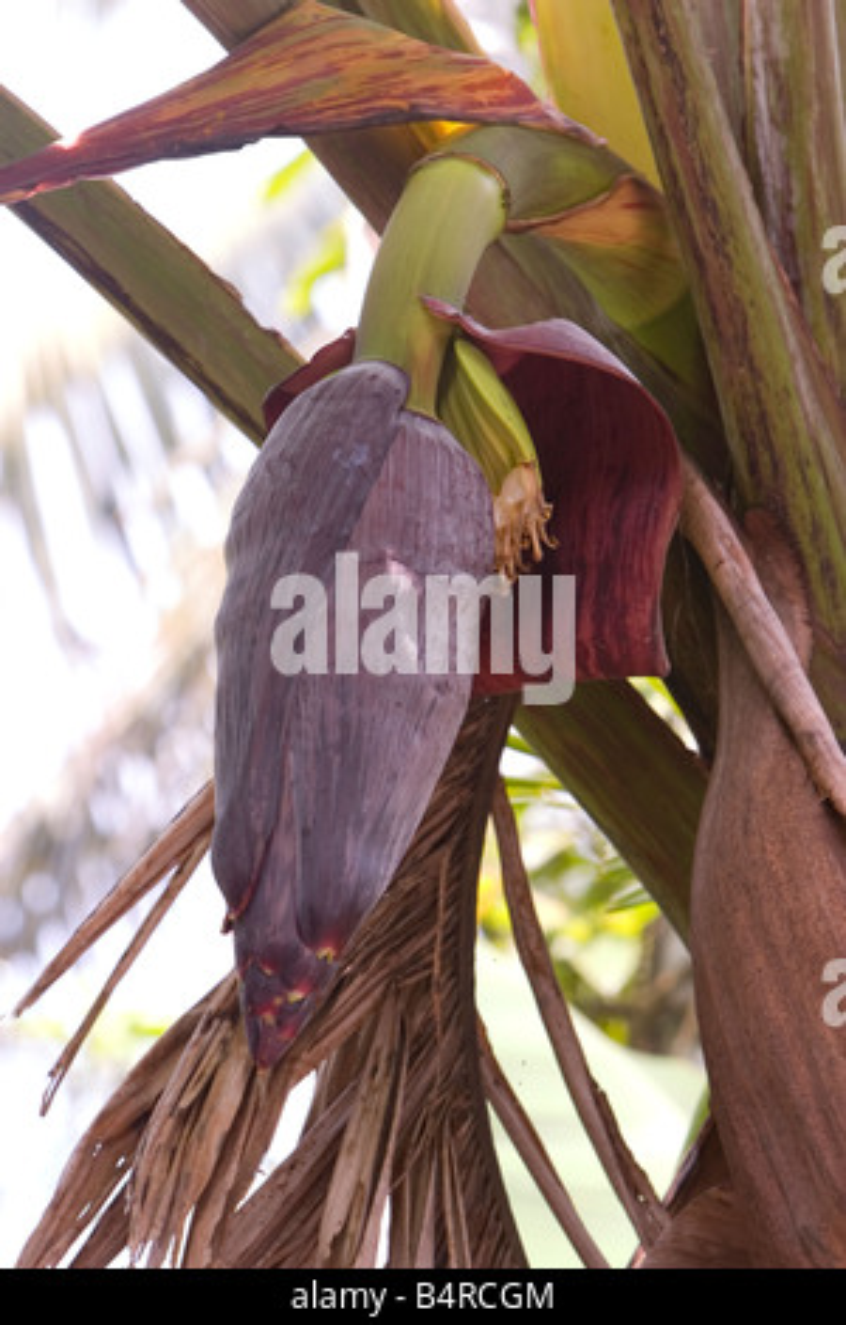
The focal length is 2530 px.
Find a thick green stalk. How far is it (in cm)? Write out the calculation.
Pixel: (430, 266)
Edges: (410, 407), (466, 159)
Apparent size = √((466 - 410)² + (407 - 159)²) = 254 px
Real size ≈ 9.7 cm
Distance from the camera = focal length × real size / apparent size = 2530 × 9.7 / 254 = 96.6 cm
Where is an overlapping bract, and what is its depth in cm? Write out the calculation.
Pixel: (579, 483)
Edges: (435, 300), (666, 669)
Apparent size = √((666 - 435)² + (669 - 300)²) = 435 px
Real size ≈ 17.5 cm
Distance from the camera = focal length × real size / apparent size = 2530 × 17.5 / 435 = 101.8 cm
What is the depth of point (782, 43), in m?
1.13
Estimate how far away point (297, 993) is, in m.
0.85
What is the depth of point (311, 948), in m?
0.84
